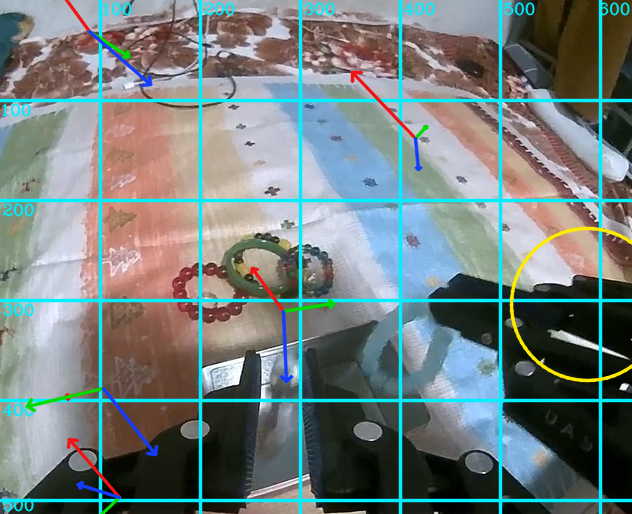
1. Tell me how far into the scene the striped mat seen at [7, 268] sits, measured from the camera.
11.6 in
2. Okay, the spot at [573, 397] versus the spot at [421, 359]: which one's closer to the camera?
The spot at [573, 397]
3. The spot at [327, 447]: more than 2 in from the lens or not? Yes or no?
Yes
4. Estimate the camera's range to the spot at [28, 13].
22.7 in
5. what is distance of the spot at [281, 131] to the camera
21.7 in
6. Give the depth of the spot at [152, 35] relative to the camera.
28.4 in
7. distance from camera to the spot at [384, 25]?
38.2 in
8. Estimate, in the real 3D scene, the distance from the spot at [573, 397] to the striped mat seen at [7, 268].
18.4 in
